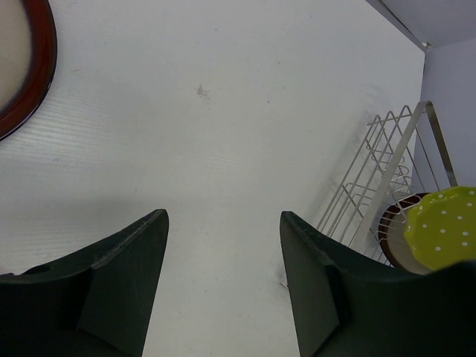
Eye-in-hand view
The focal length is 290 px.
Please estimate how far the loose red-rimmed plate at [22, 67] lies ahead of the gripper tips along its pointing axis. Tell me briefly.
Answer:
Approximately 0.136 metres.
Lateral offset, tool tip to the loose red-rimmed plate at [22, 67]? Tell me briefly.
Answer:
Approximately 0.166 metres to the left.
